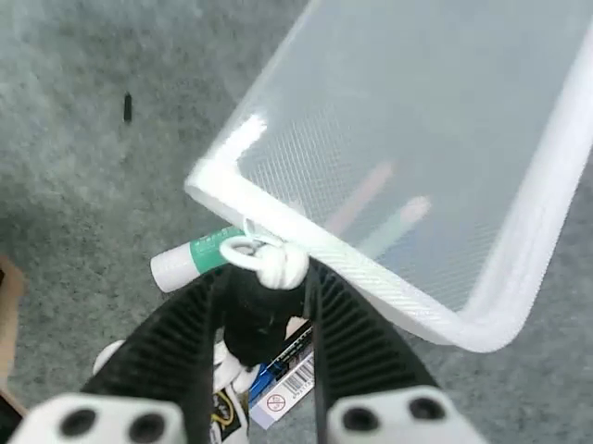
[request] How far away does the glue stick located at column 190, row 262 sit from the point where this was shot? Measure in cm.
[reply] The camera is 20.7 centimeters from the glue stick located at column 190, row 262.
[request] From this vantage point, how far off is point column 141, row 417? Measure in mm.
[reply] It's about 74 millimeters away.
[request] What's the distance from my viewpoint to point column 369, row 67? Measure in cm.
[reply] 20.3 centimeters.
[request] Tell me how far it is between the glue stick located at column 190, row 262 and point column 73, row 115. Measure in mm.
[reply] Approximately 89 millimeters.
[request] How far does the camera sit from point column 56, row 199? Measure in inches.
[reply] 8.1 inches from the camera.
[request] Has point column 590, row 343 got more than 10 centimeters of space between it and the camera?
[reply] yes
